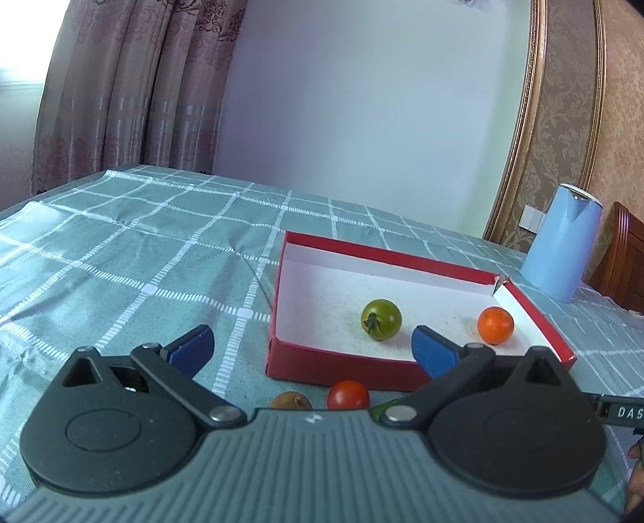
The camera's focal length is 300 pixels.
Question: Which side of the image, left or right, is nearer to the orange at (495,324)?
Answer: right

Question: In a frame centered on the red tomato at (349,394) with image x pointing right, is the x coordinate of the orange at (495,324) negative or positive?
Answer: positive

